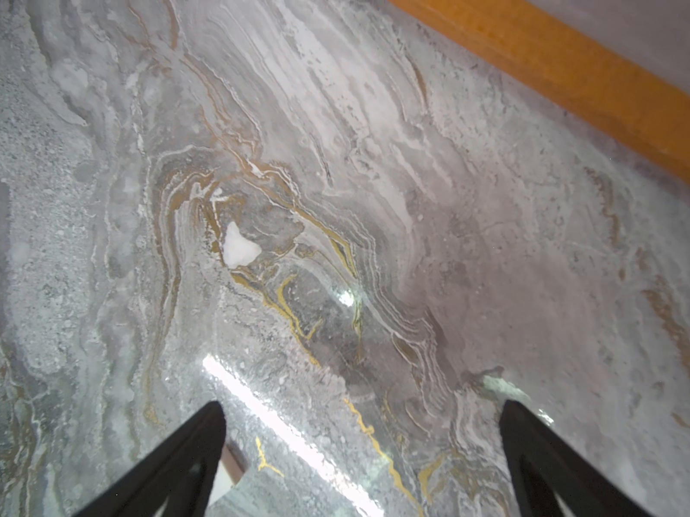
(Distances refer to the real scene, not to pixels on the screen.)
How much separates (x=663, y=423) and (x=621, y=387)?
0.067 feet

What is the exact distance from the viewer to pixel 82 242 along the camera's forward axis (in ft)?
0.52

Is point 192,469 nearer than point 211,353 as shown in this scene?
Yes

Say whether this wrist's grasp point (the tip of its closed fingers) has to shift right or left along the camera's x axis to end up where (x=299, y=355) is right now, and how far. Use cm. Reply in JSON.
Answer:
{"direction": "left", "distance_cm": 2.6}

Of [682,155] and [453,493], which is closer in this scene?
[682,155]

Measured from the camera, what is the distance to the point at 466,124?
0.13 metres

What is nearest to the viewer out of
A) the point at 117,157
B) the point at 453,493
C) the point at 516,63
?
the point at 516,63

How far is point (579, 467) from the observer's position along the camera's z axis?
6.5 cm

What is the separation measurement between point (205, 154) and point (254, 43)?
56 millimetres

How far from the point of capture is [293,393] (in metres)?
0.14

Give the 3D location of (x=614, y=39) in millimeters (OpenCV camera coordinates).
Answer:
(115, -87, 116)

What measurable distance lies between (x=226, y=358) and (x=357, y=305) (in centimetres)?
6.9

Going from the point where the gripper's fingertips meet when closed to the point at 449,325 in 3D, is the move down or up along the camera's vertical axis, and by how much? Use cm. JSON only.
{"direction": "up", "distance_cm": 2.1}

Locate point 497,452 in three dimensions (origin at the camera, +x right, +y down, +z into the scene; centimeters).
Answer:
(6.7, 7.9, 12.4)

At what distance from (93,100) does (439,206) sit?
0.19 metres

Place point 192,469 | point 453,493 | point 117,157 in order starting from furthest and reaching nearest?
1. point 117,157
2. point 453,493
3. point 192,469

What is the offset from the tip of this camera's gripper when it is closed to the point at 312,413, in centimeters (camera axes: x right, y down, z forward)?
(-2.0, 1.9, 4.2)

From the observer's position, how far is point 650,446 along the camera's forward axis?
11.4 cm

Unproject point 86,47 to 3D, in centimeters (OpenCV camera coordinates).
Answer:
(-13.7, -10.5, 16.0)

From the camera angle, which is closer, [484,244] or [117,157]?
[484,244]

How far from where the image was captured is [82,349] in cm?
15.9

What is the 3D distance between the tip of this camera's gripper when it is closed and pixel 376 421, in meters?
0.04

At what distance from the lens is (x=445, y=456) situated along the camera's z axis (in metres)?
0.13

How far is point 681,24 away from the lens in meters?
0.11

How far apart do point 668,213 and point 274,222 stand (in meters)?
0.17

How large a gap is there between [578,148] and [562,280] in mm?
53

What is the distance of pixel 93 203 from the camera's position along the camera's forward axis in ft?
0.52
